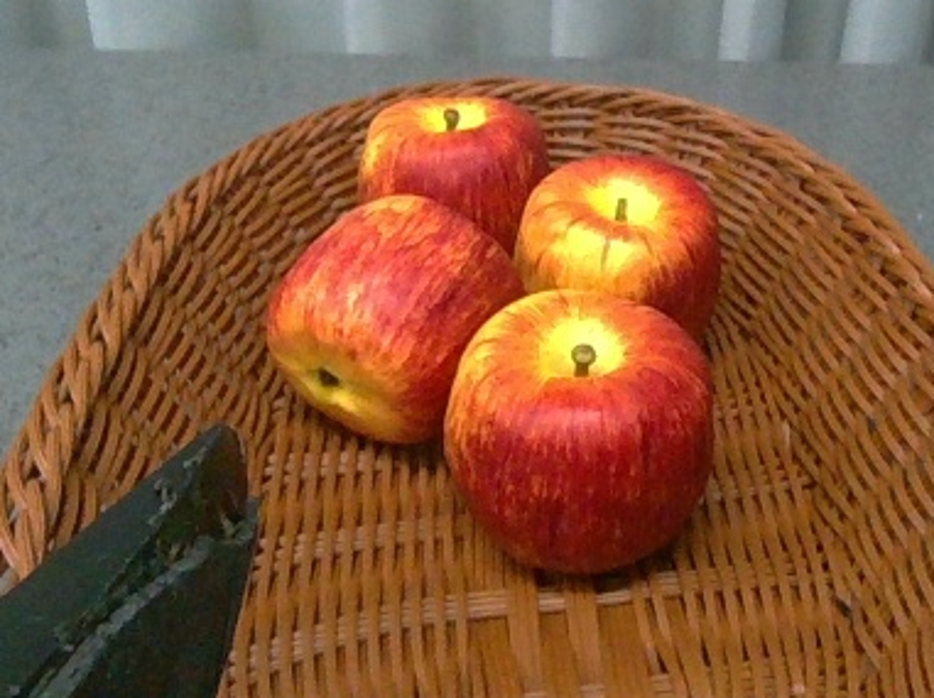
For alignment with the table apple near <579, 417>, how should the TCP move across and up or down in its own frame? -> It's 0.3 centimetres left and 8.4 centimetres down.
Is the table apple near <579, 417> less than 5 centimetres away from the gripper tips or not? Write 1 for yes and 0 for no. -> 0
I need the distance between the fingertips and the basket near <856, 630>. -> I'd put it at 17.2 centimetres.
